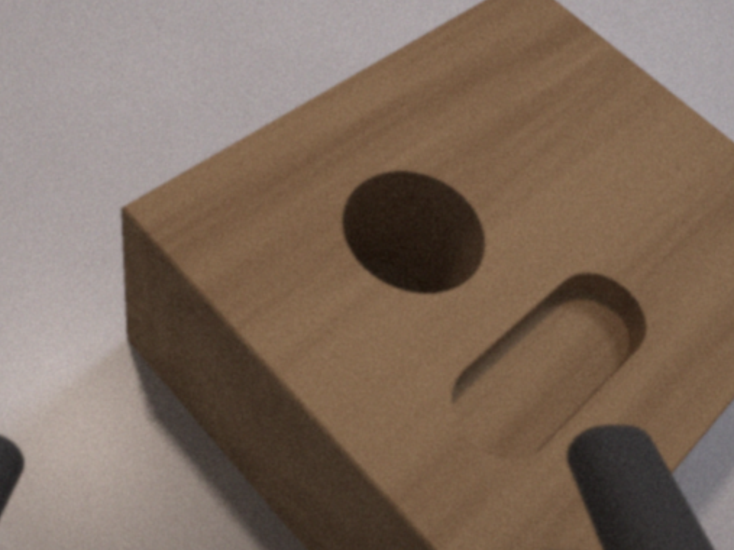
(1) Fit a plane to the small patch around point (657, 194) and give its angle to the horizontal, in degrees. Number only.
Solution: 0
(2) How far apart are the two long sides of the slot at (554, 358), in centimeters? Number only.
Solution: 2
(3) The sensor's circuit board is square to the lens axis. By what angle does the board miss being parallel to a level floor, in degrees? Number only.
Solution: 34
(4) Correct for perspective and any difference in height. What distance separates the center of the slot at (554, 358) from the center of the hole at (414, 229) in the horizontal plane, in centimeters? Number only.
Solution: 4
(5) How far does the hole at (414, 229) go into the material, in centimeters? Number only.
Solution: 3
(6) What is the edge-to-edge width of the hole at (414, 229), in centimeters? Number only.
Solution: 3
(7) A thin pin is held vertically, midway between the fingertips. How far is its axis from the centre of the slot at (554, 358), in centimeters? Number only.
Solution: 6
